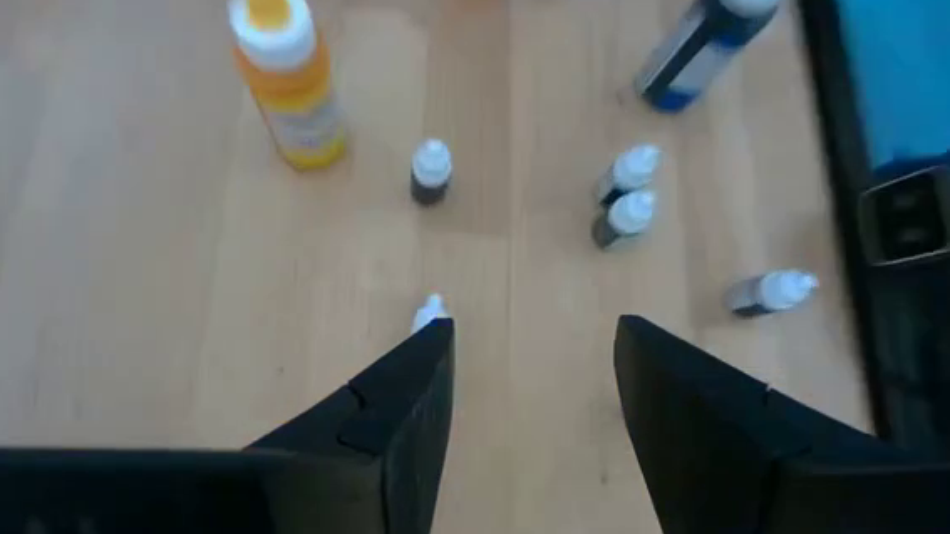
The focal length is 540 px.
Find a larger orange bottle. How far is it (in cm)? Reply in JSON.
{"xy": [290, 74], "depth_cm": 20.5}
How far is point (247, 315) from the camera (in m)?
0.254
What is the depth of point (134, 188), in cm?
26.5
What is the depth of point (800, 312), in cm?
29.9
